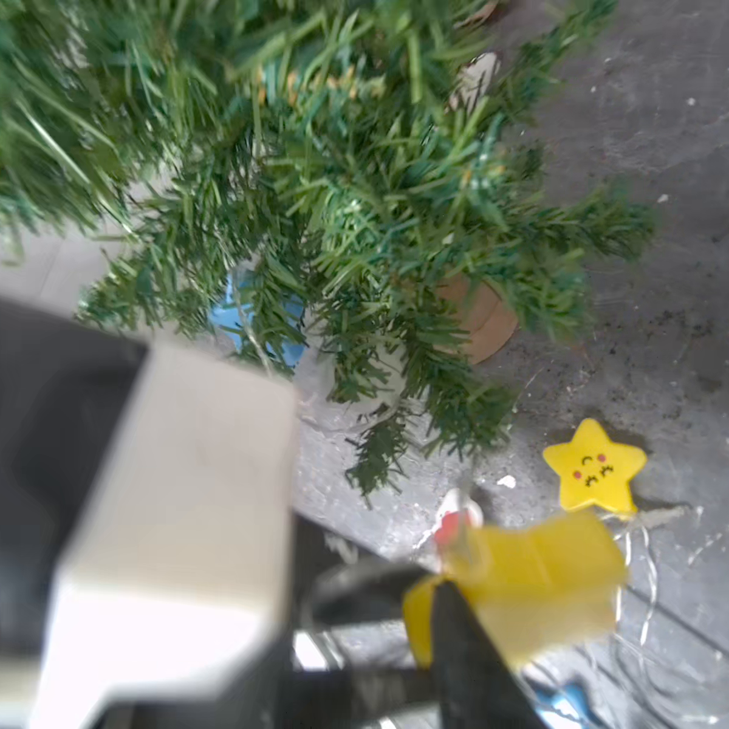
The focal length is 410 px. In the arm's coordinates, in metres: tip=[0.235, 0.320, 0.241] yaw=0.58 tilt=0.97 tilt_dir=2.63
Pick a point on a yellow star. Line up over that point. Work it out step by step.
Yellow star: at (594, 464)
Going straight down, the gripper lands at: (563, 553)
Offset right in the image ~ 0.028 m
Offset up in the image ~ 0.051 m
Image right, in the arm's axes = (cos(yaw), sin(yaw)) = (cos(0.58), sin(0.58)) = (0.836, 0.548)
Image up, in the arm's axes = (-sin(yaw), cos(yaw)) = (-0.548, 0.836)
Move = offset right * image right + offset up * image up = 0.028 * (0.836, 0.548) + 0.051 * (-0.548, 0.836) = (-0.005, 0.058) m
Target = tip + move = (0.235, 0.320) + (-0.005, 0.058) = (0.230, 0.378) m
Distance to move = sqrt((-0.005)**2 + 0.058**2) = 0.058 m
Lined up before moving (within 0.02 m)? 0.058 >= 0.02, so no
